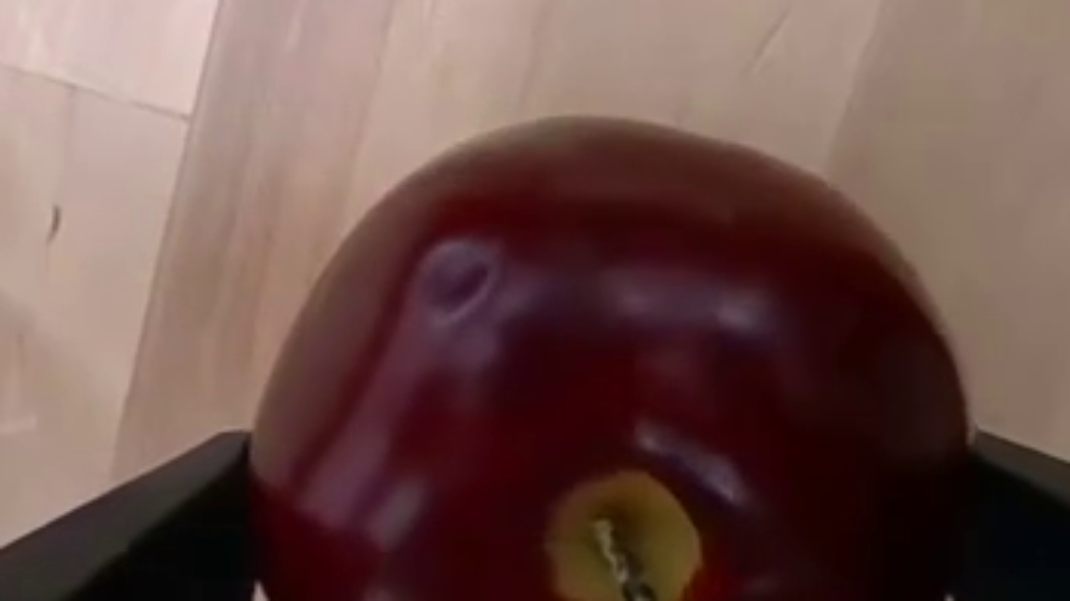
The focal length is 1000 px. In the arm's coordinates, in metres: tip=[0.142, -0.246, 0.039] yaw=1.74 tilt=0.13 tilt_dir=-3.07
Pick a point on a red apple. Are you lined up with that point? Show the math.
Red apple: at (605, 467)
Going straight down, the gripper lands at: (587, 480)
Error right in the picture ≈ -0.002 m
Error up in the picture ≈ 0.013 m
Picture right, in the arm's axes = (cos(yaw), sin(yaw)) = (cos(1.74), sin(1.74)) = (-0.168, 0.986)
Picture up, in the arm's axes = (-sin(yaw), cos(yaw)) = (-0.986, -0.168)
Move = error right × picture right + error up × picture up = -0.002 × (-0.168, 0.986) + 0.013 × (-0.986, -0.168) = (-0.012, -0.004) m
New position = tip + move = (0.142, -0.246) + (-0.012, -0.004) = (0.130, -0.250) m
Length of the move = √((-0.012)² + (-0.004)²) = 0.013 m
Lined up (within 0.02 m)? 0.013 < 0.02, so yes
